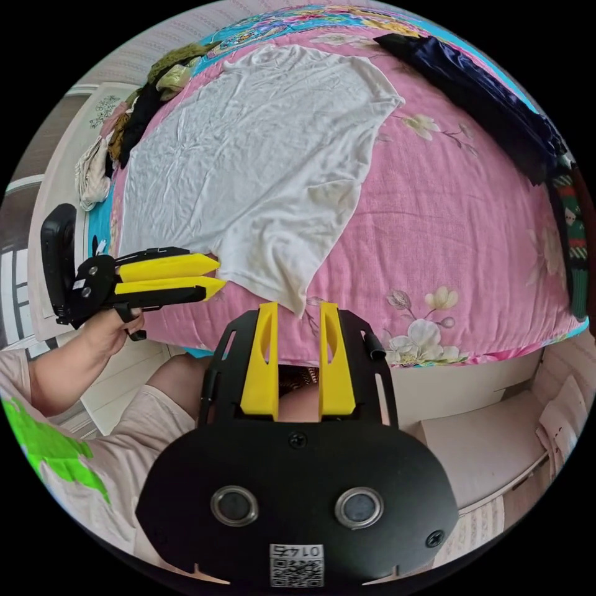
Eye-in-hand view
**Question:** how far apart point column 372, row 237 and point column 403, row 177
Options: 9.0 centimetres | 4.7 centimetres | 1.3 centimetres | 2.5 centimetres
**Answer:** 9.0 centimetres

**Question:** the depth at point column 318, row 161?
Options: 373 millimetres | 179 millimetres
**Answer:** 179 millimetres

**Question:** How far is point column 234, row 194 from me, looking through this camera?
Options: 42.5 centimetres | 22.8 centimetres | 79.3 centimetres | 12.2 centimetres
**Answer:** 22.8 centimetres

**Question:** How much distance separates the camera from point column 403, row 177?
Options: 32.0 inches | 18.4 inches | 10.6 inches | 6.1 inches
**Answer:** 6.1 inches

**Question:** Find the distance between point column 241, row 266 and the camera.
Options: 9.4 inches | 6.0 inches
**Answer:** 9.4 inches

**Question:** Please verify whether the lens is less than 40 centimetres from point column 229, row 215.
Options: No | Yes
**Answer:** Yes

